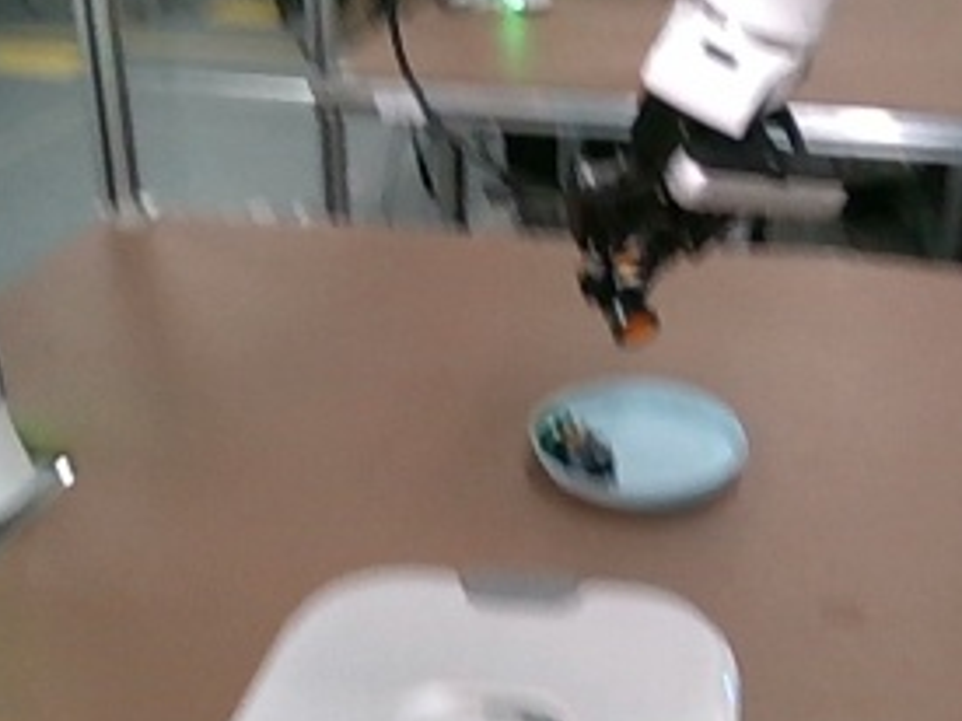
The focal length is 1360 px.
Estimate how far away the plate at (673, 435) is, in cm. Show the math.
True size ≈ 18.4 cm
Opposite edges: (533, 444), (746, 444)
Size in the image = 746 - 533 = 213 px
Distance = focal length × true size / size in the image = 1360 × 18.4 / 213 = 117.5 cm
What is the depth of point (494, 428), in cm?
123.7
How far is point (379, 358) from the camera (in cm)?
136.1
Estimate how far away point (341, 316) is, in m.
1.458
